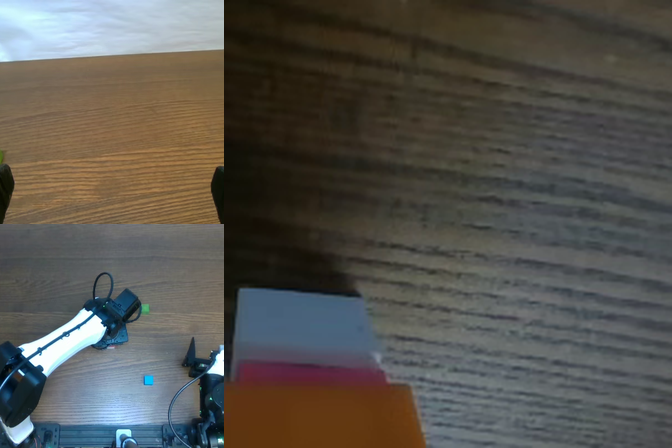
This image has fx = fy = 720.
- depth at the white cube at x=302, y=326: 12.9 cm
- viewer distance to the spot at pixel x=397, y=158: 14.2 cm
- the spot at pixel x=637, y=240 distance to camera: 15.9 cm
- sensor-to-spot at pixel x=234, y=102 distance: 13.1 cm
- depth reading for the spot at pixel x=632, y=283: 16.2 cm
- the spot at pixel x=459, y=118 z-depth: 14.3 cm
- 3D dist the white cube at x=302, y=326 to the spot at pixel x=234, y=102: 4.4 cm
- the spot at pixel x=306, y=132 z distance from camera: 13.6 cm
